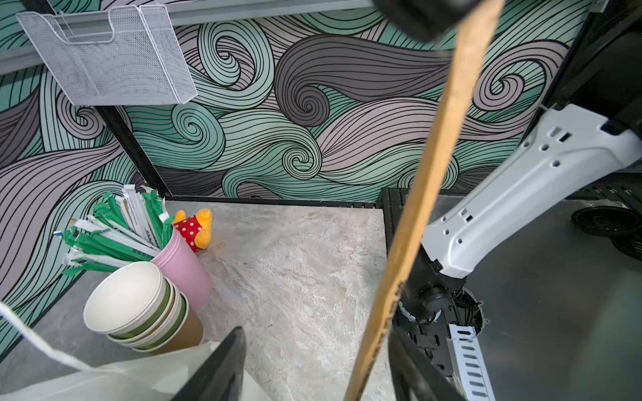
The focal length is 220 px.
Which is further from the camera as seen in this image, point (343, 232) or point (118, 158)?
point (118, 158)

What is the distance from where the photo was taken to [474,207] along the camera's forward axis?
10.21 inches

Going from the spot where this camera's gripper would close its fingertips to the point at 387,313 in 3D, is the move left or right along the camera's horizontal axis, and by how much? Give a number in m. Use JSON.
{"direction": "right", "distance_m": 0.021}

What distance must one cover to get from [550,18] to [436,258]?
0.431 meters

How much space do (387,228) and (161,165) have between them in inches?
27.88

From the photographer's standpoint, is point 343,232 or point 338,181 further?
point 338,181

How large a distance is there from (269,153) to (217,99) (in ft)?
0.568

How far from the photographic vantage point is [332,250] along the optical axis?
1.669ft

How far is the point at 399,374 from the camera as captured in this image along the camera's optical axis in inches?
3.18

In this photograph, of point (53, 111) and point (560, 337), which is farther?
point (53, 111)

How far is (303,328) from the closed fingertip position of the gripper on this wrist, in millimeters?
343

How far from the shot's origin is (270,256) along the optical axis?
514 millimetres

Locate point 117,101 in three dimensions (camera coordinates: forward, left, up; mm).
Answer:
(480, 424, 211)

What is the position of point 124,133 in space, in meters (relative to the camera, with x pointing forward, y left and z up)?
(0.637, 0.544, 0.194)

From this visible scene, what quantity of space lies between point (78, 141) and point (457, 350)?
0.912m

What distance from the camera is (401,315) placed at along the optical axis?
382mm

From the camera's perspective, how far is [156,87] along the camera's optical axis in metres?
0.447

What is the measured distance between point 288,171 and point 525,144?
520 millimetres

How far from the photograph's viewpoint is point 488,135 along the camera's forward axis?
1.656 feet

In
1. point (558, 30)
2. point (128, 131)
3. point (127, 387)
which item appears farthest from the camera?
point (128, 131)

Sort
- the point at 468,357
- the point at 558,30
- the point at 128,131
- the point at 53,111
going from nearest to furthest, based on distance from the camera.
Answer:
the point at 468,357 < the point at 558,30 < the point at 53,111 < the point at 128,131

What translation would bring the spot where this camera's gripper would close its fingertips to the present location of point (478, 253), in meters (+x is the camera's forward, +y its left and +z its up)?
(0.170, -0.192, -0.001)

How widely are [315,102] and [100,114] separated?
1.886ft

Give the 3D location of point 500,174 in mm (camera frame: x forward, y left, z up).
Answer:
(245, -201, 32)

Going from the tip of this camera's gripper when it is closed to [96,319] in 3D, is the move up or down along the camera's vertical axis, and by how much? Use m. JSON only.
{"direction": "down", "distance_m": 0.078}

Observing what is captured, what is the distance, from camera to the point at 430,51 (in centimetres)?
42.4

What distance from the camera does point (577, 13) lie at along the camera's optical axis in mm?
364
